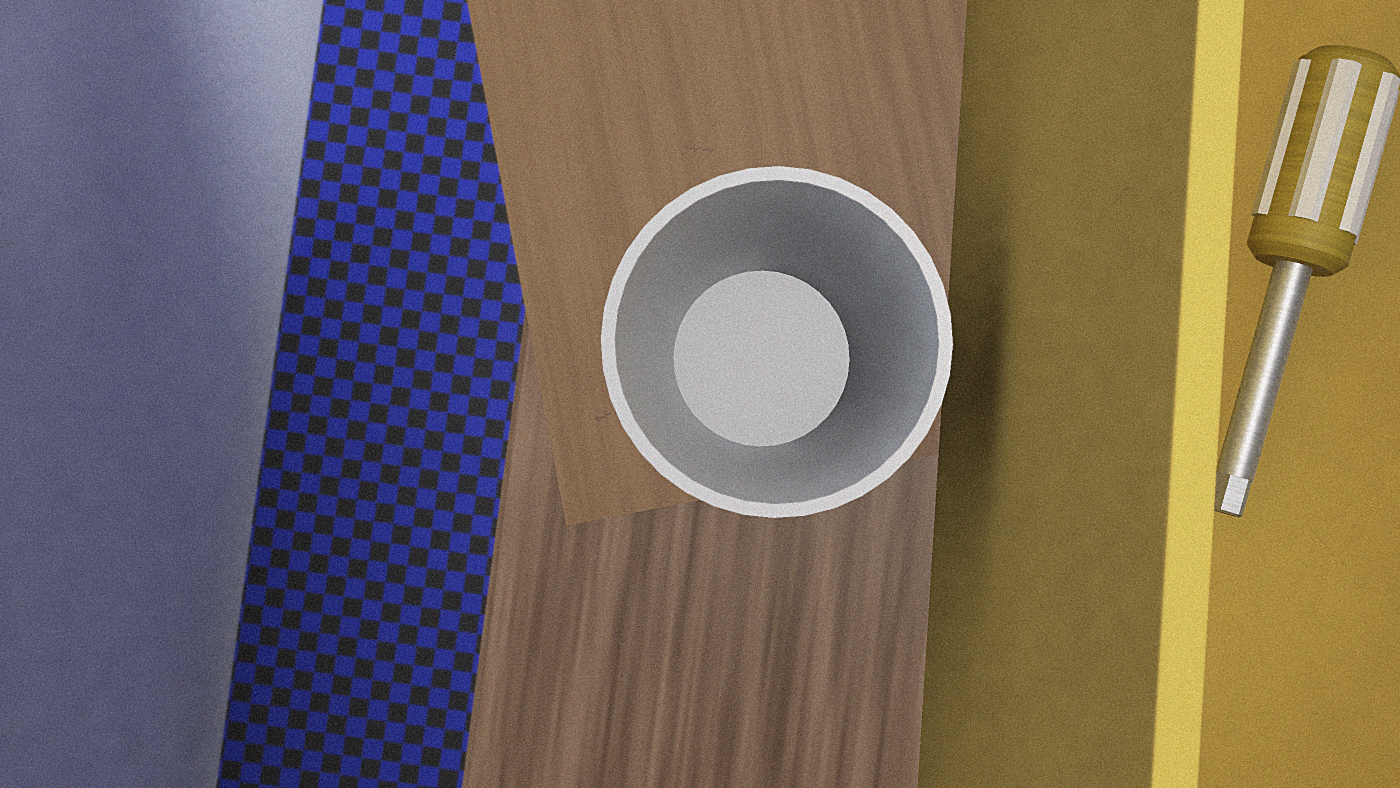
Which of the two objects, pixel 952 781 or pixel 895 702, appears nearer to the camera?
pixel 952 781

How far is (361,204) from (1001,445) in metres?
0.941

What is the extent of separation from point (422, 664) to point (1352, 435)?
0.887m

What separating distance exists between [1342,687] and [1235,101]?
26.6cm

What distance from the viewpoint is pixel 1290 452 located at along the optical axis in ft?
1.458

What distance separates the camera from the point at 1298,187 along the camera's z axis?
421 millimetres

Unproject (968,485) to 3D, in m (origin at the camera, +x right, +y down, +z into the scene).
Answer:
(0.065, 0.022, 0.395)

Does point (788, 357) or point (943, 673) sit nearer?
point (943, 673)

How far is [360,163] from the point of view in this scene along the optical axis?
122.7 centimetres

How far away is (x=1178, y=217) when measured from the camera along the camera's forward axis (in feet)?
0.761

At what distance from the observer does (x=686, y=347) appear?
1.456 ft

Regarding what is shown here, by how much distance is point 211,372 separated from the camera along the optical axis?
1.073 metres

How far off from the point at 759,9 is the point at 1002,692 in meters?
0.208

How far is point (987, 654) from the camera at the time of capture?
0.356 metres

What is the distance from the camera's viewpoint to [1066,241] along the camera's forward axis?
30.4cm

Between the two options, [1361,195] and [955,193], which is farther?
[955,193]

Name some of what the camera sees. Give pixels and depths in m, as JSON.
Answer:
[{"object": "cup", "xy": [776, 342], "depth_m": 0.444}]

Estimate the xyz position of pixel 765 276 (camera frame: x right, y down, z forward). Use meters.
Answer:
(0.018, -0.032, 0.444)
